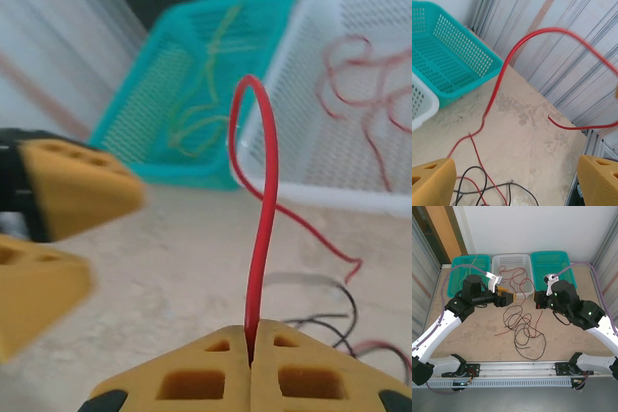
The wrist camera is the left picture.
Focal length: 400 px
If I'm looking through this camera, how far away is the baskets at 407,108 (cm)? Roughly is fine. About 51 centimetres from the camera.
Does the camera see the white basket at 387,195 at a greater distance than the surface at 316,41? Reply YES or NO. NO
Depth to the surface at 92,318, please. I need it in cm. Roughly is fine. Close to 60 centimetres.
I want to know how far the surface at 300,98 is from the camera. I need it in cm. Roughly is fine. 55 centimetres from the camera.
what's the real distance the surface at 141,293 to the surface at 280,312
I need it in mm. I'd say 211 millimetres.
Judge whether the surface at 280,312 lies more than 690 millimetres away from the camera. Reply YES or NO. NO
